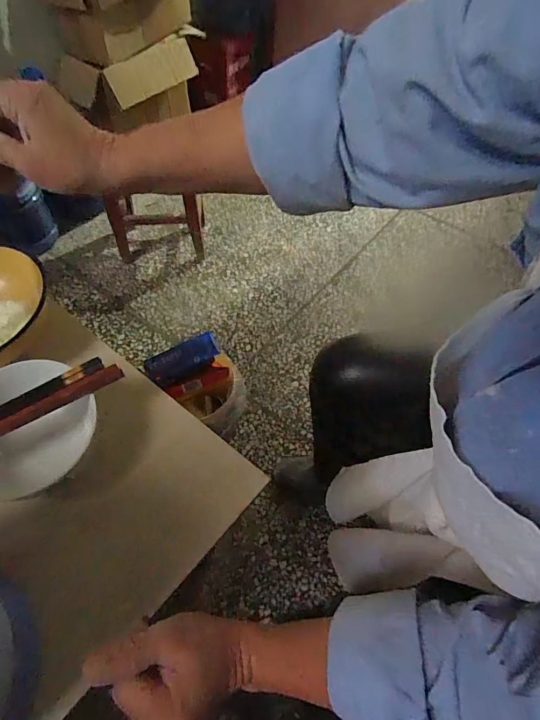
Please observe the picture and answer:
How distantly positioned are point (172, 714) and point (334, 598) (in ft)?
1.92

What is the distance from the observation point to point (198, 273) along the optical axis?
1.22 metres

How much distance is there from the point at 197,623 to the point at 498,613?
0.21m

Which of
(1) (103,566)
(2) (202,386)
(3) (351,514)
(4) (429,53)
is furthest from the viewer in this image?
(2) (202,386)

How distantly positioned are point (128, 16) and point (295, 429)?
119.6cm

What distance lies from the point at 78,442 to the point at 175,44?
136.4cm

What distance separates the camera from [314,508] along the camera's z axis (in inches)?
31.41

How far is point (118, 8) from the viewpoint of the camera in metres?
1.10

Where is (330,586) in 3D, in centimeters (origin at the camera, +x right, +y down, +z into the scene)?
(11.2, 44.3, 71.4)

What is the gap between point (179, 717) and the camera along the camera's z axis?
19.8 centimetres

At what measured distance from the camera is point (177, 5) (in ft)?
3.93

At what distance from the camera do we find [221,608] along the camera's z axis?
679 mm

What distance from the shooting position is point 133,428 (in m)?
0.39

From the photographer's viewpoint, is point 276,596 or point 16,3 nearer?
point 276,596

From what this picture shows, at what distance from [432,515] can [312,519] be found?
393mm

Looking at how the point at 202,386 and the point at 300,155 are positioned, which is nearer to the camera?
the point at 300,155

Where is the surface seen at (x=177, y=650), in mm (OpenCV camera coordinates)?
(-61, 192, 224)

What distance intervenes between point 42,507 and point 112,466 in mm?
74

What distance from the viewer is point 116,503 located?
13.72 inches

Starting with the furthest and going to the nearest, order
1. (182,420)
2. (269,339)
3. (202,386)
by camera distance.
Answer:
(269,339) > (202,386) > (182,420)

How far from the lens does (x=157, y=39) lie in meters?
1.23

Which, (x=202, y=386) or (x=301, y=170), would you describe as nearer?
(x=301, y=170)

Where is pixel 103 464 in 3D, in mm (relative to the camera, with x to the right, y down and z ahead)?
(-172, 109, 365)
